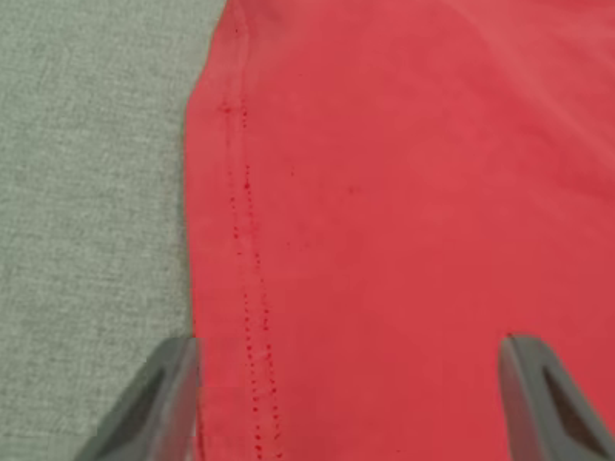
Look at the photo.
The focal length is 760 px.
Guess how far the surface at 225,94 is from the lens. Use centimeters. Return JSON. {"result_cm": 23.4}
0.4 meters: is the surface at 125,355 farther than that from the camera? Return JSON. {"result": false}
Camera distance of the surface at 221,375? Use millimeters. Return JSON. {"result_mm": 172}
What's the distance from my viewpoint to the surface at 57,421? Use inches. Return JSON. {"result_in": 6.3}
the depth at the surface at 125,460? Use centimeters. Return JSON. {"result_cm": 8.3}
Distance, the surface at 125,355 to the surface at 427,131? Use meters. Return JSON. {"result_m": 0.123}
